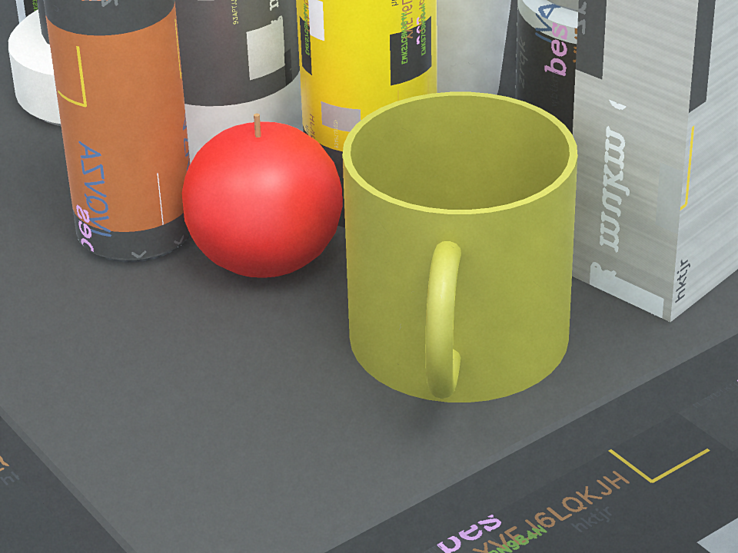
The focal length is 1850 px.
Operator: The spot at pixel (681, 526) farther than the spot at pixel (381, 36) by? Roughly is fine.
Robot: 876 mm
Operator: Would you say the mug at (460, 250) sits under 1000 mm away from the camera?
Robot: yep
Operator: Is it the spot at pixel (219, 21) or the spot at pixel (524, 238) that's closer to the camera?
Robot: the spot at pixel (524, 238)
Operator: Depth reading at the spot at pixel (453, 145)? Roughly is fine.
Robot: 756 mm
